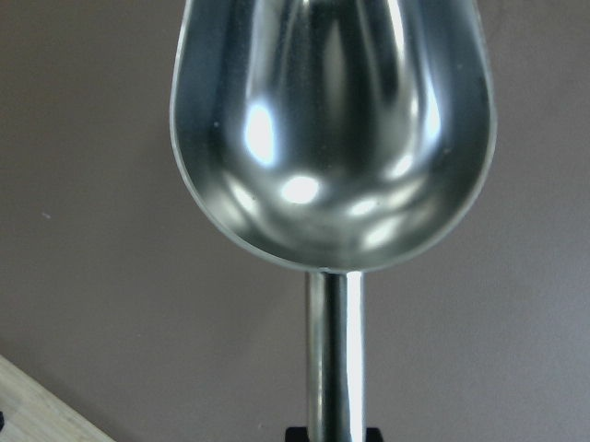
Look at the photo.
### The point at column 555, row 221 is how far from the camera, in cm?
I'd say 24.9 centimetres.

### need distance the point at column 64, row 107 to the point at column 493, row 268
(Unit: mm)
Looks like 277 millimetres.

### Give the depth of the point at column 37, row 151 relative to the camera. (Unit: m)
Depth: 0.264 metres.

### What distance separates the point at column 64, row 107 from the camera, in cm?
Approximately 26.3 centimetres.

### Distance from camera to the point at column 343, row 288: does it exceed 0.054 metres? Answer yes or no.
Yes.

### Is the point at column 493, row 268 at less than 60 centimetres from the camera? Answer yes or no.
Yes.

